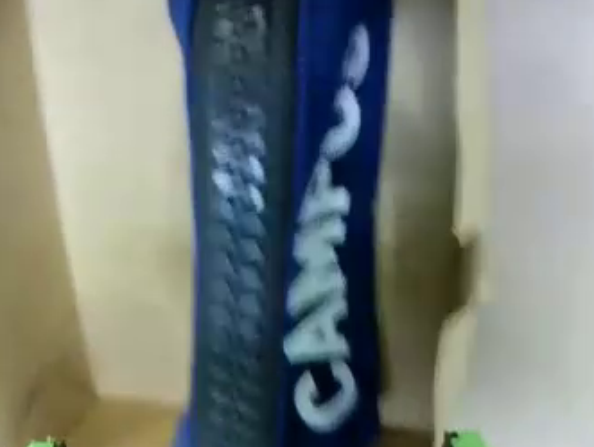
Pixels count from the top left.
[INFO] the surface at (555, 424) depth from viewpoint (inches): 11
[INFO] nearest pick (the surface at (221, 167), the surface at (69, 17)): surface at (221, 167)
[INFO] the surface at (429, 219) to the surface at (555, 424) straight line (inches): 5
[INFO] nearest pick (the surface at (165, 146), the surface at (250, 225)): surface at (250, 225)
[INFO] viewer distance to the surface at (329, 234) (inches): 9
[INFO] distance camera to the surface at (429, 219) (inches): 10
